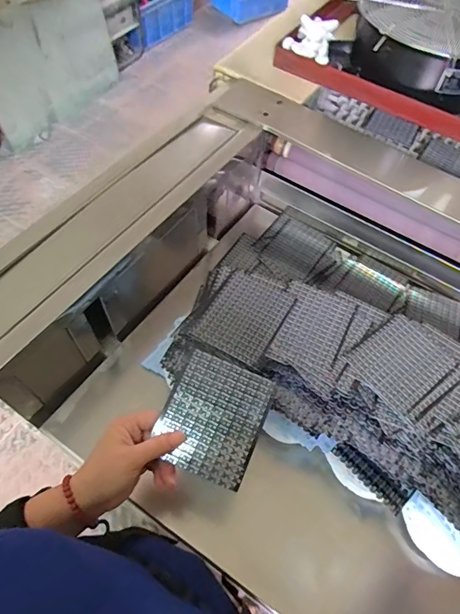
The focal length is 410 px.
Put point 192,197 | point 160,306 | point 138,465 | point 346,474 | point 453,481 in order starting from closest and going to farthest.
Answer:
point 138,465
point 453,481
point 346,474
point 192,197
point 160,306

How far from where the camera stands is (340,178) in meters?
0.721

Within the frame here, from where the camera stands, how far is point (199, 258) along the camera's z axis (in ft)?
2.613

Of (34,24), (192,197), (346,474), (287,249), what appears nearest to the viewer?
(346,474)

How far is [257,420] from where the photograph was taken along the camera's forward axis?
0.433m

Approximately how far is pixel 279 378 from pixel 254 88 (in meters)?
0.533

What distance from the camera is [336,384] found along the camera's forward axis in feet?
1.669

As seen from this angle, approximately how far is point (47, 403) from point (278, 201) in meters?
0.584

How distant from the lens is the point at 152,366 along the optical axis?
65.7 cm

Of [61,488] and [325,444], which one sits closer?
[61,488]

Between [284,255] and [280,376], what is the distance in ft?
1.066

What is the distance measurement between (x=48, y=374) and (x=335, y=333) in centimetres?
41.4

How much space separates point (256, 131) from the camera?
728 millimetres

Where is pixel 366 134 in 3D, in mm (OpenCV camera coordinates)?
(282, -352, 849)

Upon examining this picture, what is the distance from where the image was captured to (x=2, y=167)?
218.0 centimetres

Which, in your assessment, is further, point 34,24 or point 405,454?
point 34,24

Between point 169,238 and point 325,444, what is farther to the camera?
point 169,238

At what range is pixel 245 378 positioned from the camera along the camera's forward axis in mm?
446

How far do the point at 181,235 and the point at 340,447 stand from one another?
41.4 cm

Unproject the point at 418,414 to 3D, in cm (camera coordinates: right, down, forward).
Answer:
(22.7, 12.9, 48.6)

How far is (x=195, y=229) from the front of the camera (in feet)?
2.407

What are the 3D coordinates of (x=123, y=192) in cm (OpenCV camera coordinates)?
(-17.2, -18.4, 67.9)

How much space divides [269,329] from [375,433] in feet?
0.610
